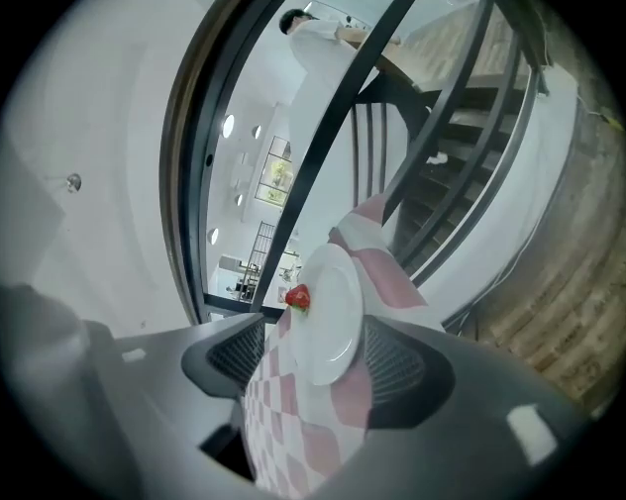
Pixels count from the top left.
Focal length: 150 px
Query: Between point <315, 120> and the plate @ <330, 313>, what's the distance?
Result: 1.785 metres
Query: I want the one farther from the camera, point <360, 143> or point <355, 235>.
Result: point <360, 143>
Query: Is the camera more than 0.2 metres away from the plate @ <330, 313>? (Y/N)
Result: N
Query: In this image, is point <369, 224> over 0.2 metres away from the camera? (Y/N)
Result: N
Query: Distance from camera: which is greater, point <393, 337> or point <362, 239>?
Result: point <362, 239>
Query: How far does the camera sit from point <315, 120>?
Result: 1.250 metres
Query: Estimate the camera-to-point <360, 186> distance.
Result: 1.730 metres
